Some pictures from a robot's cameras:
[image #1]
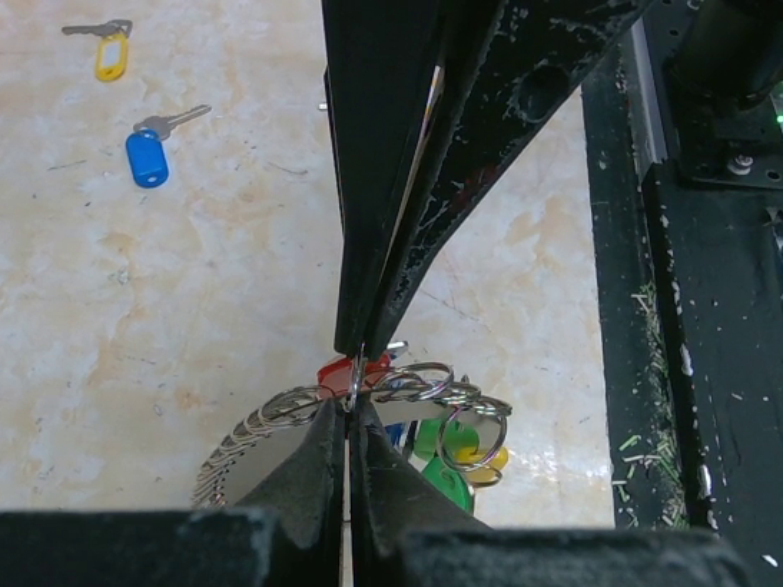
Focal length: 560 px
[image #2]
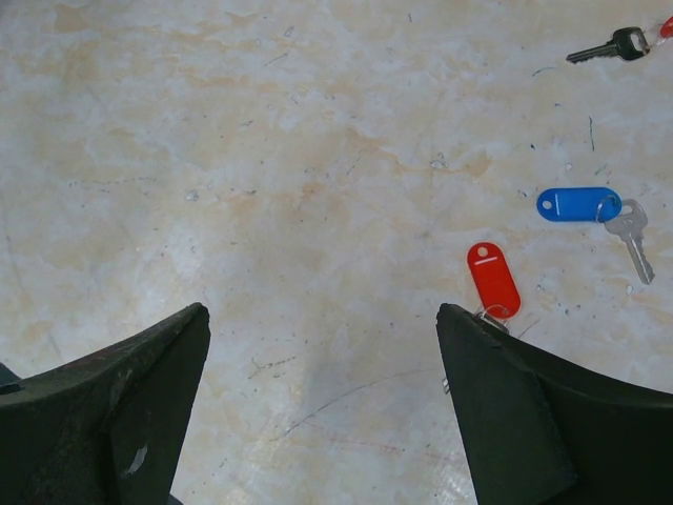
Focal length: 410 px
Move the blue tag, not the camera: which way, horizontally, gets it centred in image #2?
left
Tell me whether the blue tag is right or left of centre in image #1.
left
